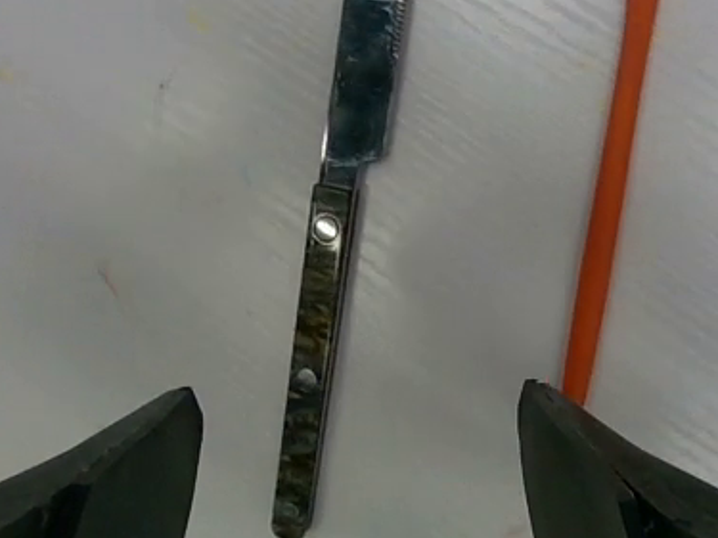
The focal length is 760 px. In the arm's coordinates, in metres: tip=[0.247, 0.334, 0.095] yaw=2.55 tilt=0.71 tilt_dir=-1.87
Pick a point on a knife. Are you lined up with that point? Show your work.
Knife: pixel (337, 200)
Where the gripper would land if lowered straight down: (426, 323)
Error right in the picture ≈ -0.023 m
Error up in the picture ≈ 0.035 m
Picture right, in the arm's axes = (cos(yaw), sin(yaw)) = (cos(2.55), sin(2.55)) = (-0.830, 0.558)
Picture up, in the arm's axes = (-sin(yaw), cos(yaw)) = (-0.558, -0.830)
Move = error right × picture right + error up × picture up = -0.023 × (-0.830, 0.558) + 0.035 × (-0.558, -0.830) = (0.000, -0.042) m
Goal = tip + move = (0.247, 0.334) + (0.000, -0.042) = (0.247, 0.292) m
Length of the move = √(0.000² + (-0.042)²) = 0.042 m
Lined up (within 0.02 m)? 0.042 ≥ 0.02, so no
